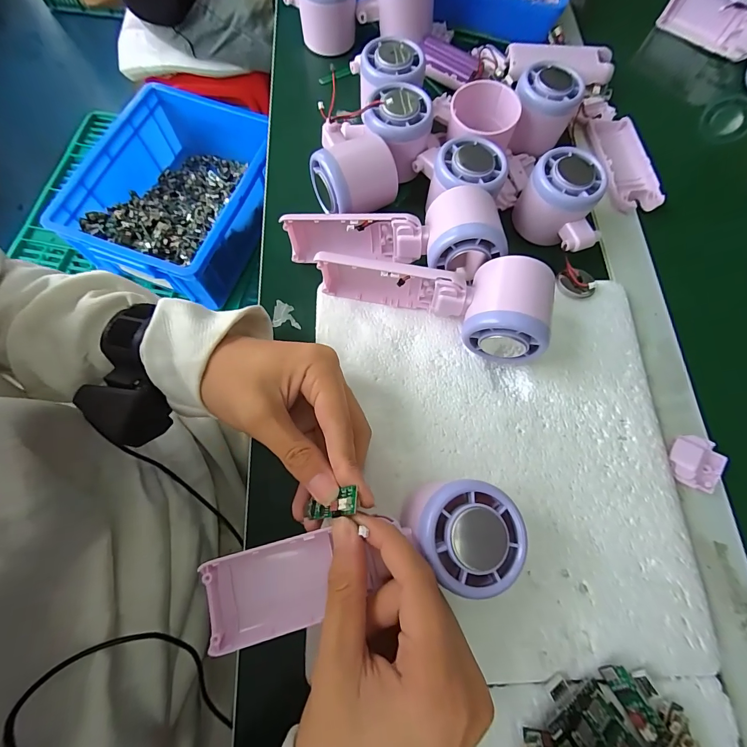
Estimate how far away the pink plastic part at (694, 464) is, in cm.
26.2
